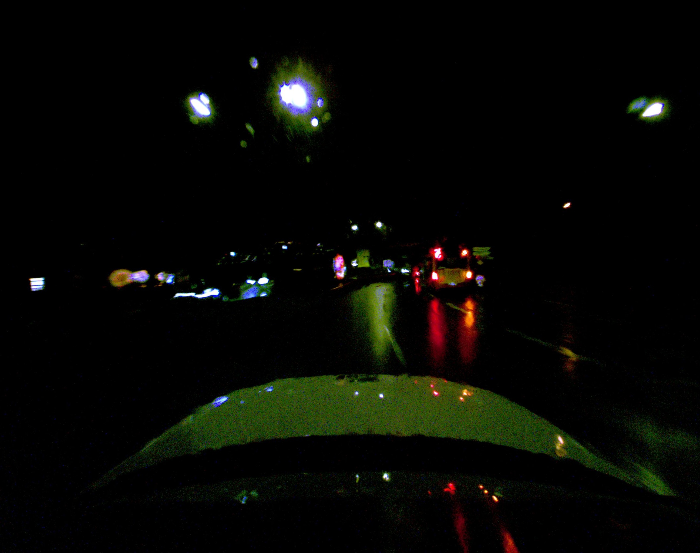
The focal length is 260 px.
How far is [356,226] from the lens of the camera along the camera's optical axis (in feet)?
150

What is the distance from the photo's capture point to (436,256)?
1818 cm

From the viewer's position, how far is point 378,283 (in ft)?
151

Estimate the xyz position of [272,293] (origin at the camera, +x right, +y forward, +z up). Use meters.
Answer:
(-6.25, 19.91, -1.36)

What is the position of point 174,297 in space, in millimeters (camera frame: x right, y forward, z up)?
(-13429, 19458, -1639)

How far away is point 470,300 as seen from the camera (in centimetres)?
1773

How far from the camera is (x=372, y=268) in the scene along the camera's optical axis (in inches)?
1815

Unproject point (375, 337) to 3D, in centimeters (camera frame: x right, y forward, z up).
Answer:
(50, 626, -147)

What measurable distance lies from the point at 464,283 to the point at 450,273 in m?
1.18

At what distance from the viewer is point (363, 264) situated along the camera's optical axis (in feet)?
152

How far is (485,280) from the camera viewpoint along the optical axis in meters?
21.4

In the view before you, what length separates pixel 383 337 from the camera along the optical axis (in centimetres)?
621

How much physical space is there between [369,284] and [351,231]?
31.9 feet

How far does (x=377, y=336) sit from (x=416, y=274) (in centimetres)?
5114

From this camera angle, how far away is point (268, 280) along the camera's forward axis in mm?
28667
